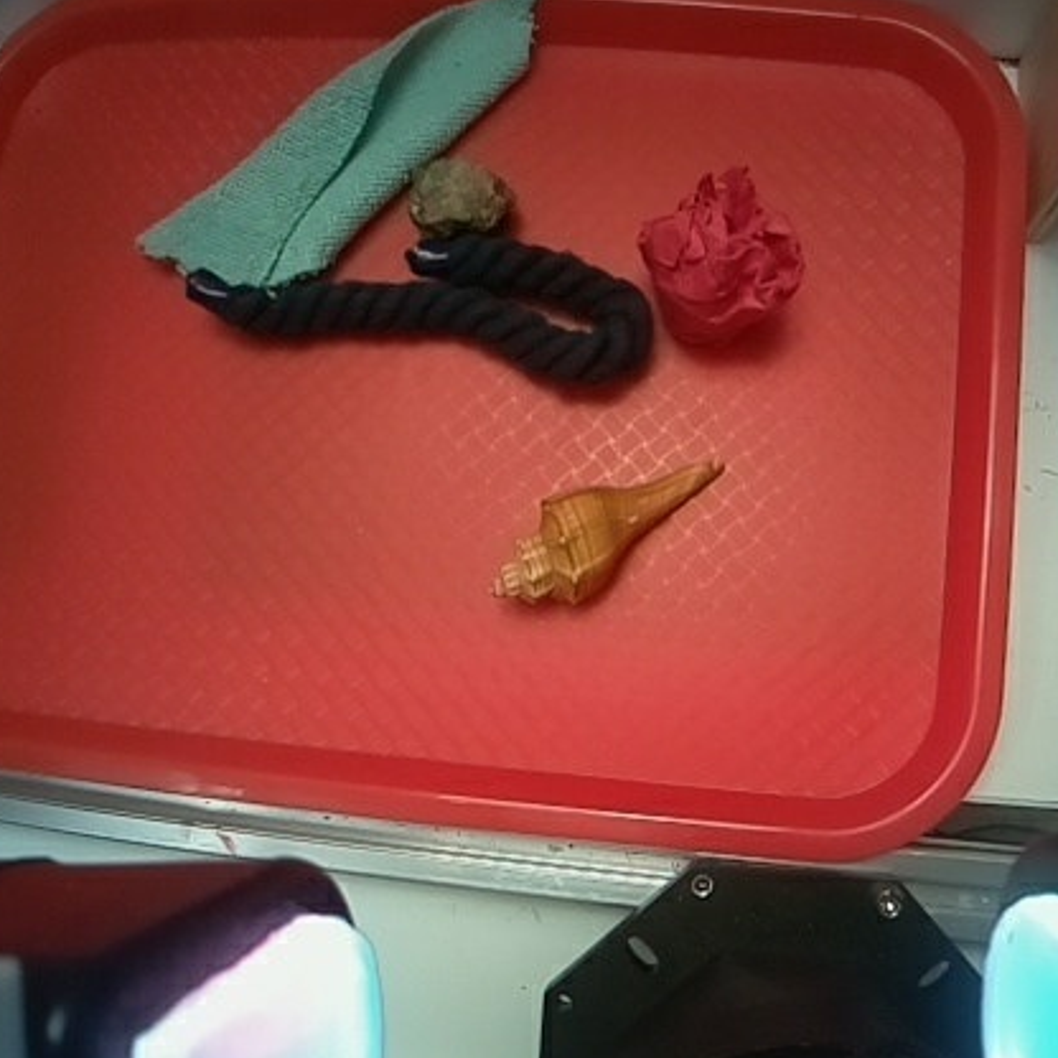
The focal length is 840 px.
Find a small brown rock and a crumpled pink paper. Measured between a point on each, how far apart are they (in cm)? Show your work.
Small brown rock: pixel (461, 194), depth ≈ 28.3 cm
Crumpled pink paper: pixel (718, 253), depth ≈ 25.9 cm
Offset across the image ≈ 9.2 cm
Depth offset = 28.3 − 25.9 = 2.4 cm
Distance = √(offset across the image² + depth offset²) = √(9.2² + 2.4²) = 9.5 cm
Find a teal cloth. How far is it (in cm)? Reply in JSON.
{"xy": [354, 141], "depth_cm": 30.4}
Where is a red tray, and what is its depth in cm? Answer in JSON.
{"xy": [34, 621], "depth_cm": 29.9}
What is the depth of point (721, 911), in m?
0.267
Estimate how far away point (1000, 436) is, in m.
0.284
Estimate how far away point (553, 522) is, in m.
0.272
